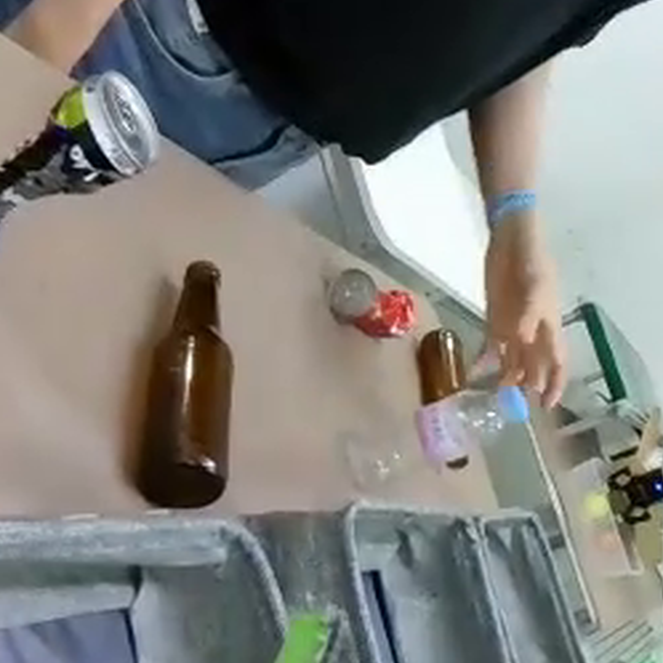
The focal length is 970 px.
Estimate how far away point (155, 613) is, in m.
0.502
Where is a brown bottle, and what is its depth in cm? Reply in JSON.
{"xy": [185, 443], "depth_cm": 55.8}
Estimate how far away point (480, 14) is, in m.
0.784
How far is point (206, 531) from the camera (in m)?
0.477
